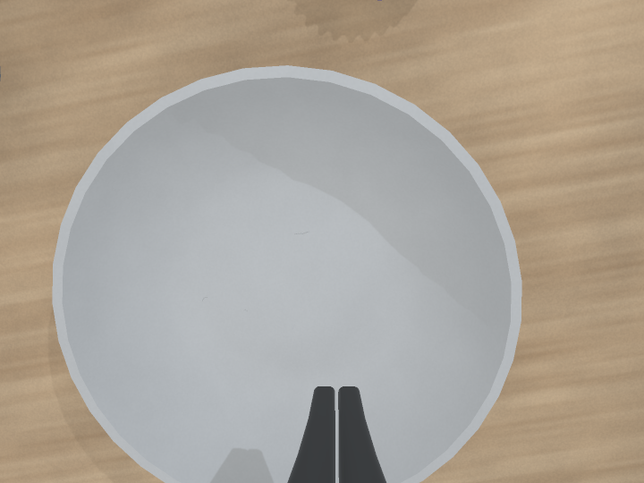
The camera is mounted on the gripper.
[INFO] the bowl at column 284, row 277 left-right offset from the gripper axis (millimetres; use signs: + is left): 18
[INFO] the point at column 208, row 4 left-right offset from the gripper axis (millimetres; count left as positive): 42
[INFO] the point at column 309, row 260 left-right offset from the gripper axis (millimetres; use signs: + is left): 10
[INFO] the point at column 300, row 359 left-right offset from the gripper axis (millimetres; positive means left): 13
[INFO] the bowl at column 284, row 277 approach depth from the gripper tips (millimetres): 57
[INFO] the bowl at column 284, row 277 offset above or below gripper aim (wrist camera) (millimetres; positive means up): 19
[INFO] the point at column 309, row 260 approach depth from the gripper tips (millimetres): 57
